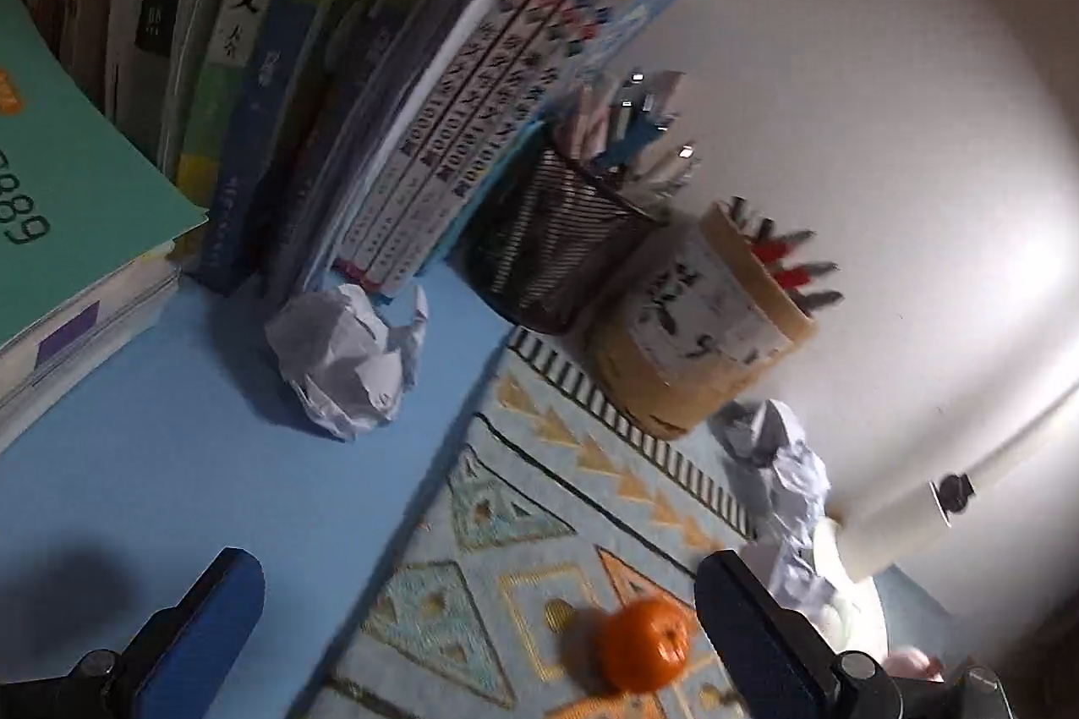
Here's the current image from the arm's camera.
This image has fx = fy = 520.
For a vector drawn from the small orange at (x=643, y=643) to the crumpled paper ball at (x=350, y=364) in image coordinates, does its horizontal component point right or left?
left
Would choosing the small orange at (x=643, y=643) be an error if the request was for whichever of the small orange at (x=643, y=643) and the crumpled paper ball at (x=350, y=364) is further left in the image?
yes
